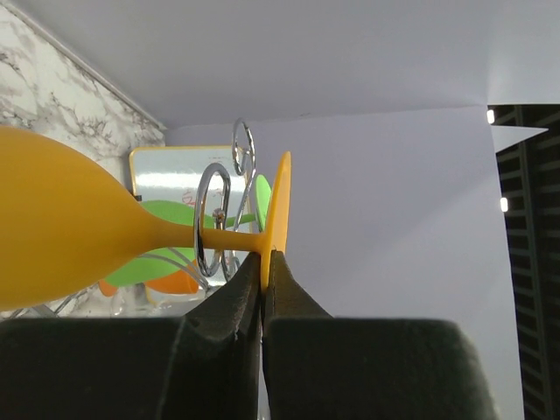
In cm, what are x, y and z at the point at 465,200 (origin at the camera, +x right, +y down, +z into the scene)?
(51.0, -3.8, 95.4)

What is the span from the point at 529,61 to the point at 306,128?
542mm

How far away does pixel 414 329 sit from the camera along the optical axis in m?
0.03

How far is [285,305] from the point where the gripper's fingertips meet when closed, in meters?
0.06

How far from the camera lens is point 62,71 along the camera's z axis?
1.824 ft

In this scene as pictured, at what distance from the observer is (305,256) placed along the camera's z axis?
98.5cm

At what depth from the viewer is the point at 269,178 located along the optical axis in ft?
3.31

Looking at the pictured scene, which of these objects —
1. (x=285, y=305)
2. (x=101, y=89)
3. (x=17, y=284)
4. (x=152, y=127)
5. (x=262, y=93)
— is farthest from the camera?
(x=152, y=127)

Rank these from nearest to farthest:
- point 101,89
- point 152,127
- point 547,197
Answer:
point 101,89, point 152,127, point 547,197

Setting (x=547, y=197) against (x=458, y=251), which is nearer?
(x=458, y=251)

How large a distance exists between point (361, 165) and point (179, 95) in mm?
524

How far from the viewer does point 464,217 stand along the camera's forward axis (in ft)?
3.12

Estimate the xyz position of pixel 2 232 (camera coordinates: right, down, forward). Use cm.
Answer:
(-8.4, 0.5, 10.2)

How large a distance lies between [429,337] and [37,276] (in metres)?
0.12

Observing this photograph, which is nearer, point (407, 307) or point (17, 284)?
point (17, 284)

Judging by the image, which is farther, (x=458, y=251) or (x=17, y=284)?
(x=458, y=251)

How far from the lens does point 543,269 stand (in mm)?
2423

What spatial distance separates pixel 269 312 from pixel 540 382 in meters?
3.27

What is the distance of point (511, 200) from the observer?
2.72 meters

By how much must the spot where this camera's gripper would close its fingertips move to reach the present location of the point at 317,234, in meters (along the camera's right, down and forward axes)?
(0.105, 0.040, 0.837)

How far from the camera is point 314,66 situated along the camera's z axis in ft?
2.31

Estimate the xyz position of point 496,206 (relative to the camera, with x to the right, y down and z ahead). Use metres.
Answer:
(0.594, -0.023, 0.944)

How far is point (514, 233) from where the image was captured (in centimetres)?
270.1

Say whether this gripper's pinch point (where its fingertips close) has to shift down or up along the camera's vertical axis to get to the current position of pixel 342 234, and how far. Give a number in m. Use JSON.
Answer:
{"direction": "down", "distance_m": 0.040}

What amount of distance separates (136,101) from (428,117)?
0.78m

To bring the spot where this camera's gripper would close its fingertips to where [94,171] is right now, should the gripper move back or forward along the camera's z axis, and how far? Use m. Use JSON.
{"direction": "back", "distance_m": 0.020}

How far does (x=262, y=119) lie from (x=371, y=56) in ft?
1.35
